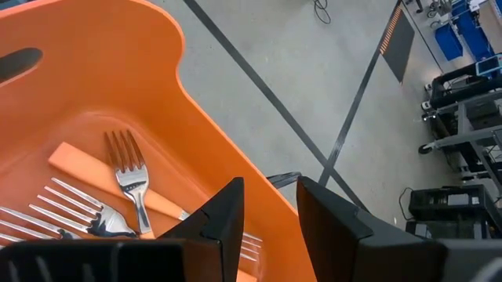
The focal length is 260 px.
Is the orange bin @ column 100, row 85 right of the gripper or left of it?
Hmm, left.
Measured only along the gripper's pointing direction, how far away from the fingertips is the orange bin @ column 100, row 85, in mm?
Looks like 92 mm.
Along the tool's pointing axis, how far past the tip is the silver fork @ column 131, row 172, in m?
0.095 m.
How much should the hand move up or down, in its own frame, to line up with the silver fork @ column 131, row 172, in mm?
Move 44 mm down.
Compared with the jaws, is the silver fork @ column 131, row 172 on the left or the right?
I'm going with left.
